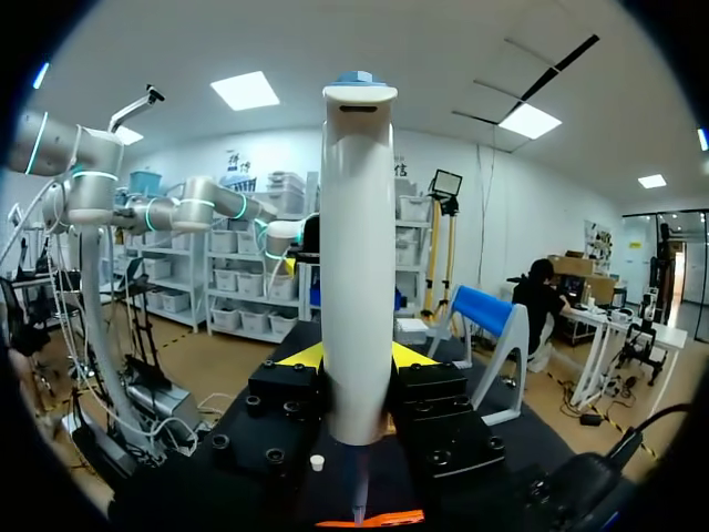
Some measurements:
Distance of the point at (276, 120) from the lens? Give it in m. The camera sees the point at (276, 120) at a depth of 2.427 metres.
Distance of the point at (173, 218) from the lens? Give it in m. The camera sees the point at (173, 218) at a depth of 0.556 metres.
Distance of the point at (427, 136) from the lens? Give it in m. The camera sees the point at (427, 136) at a depth of 2.606 metres.
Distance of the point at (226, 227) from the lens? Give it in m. The camera sees the point at (226, 227) at a depth of 2.615 metres.
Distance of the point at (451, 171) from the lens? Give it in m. The camera sees the point at (451, 171) at a depth of 2.627 metres.
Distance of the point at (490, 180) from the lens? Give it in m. The camera sees the point at (490, 180) at a depth of 2.621 metres.
